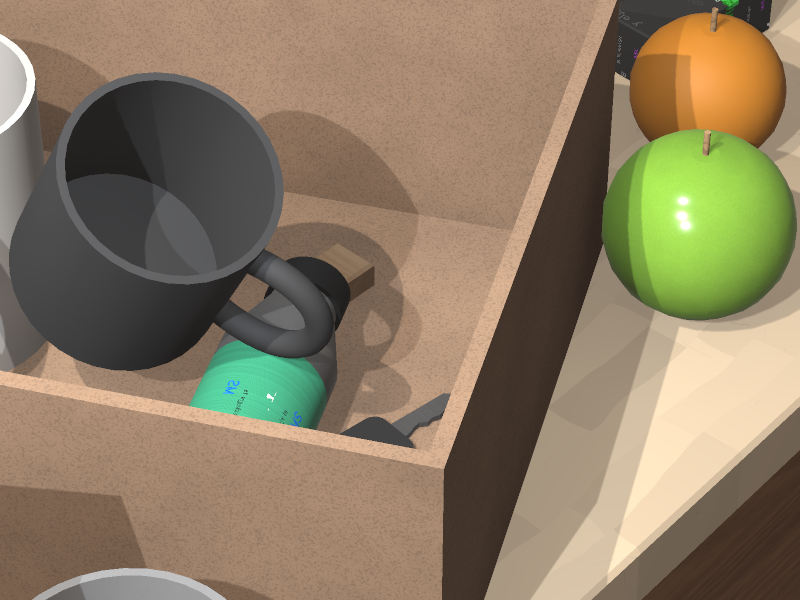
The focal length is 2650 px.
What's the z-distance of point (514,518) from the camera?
94.1 centimetres
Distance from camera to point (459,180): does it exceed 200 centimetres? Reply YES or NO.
NO
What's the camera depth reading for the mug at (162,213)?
96.0 centimetres
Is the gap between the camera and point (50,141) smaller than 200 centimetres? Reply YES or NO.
YES
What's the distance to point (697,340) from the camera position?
101.2 centimetres
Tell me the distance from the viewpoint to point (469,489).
84.1 centimetres
